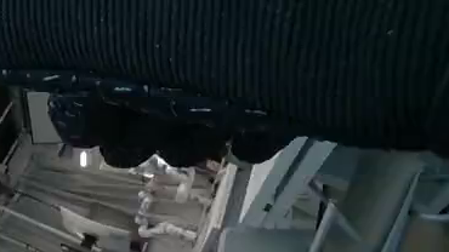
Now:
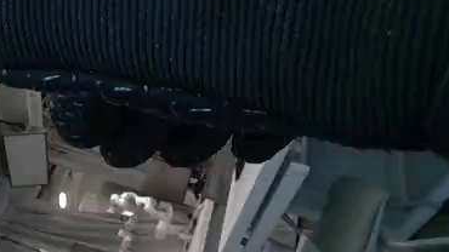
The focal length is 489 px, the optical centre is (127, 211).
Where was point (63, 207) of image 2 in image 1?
[84, 166]
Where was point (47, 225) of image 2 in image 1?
[68, 184]
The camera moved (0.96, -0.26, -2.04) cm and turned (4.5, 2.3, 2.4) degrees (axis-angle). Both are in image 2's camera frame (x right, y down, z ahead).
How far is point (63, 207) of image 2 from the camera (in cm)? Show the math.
In image 1: (84, 166)
Lens distortion: small
Without the rotation = (84, 166) rotated by (-4.5, -2.3, -2.4) degrees = (63, 207)
Shift in x = 63 - 63 = 0 px, too small to triangulate
Estimated depth ~ 513.5 cm
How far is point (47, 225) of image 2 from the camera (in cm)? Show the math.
In image 1: (68, 184)
Lens distortion: small
Without the rotation = (68, 184) rotated by (-4.5, -2.3, -2.4) degrees = (48, 225)
Shift in x = 48 - 47 = 1 px, too small to triangulate
Estimated depth ~ 510.5 cm
